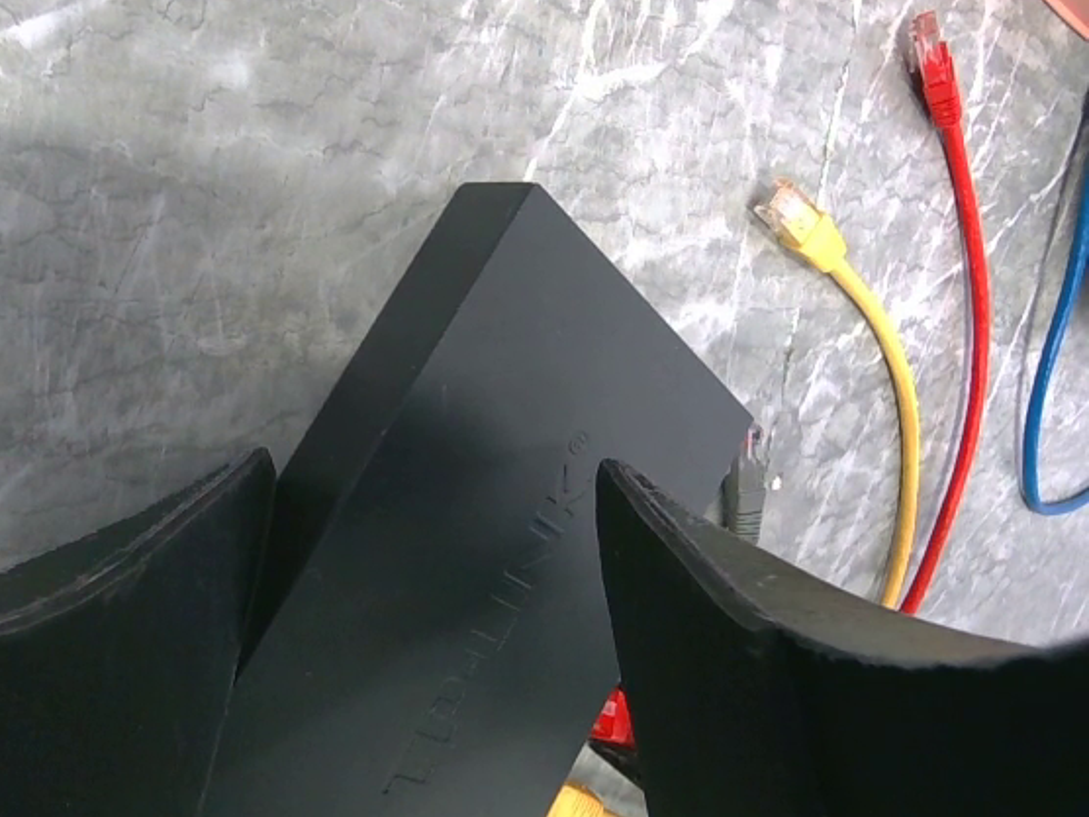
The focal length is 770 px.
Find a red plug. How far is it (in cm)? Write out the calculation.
Position in the image: (935, 59)
Endpoints: (924, 12), (948, 127)
Apparent size = sqrt((948 - 924)^2 + (127 - 12)^2) = 117 px
Physical size: about 4.1 cm
Depth = focal length * physical size / apparent size = 770 * 4.1 / 117 = 27.0 cm
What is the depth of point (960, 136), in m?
0.28
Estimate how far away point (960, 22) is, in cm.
27.4
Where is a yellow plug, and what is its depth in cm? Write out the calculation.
Position in the image: (804, 230)
Endpoints: (787, 248), (819, 211)
Apparent size = sqrt((819 - 787)^2 + (248 - 211)^2) = 49 px
Physical size: about 1.4 cm
Depth = focal length * physical size / apparent size = 770 * 1.4 / 49 = 22.0 cm
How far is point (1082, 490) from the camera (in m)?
0.46
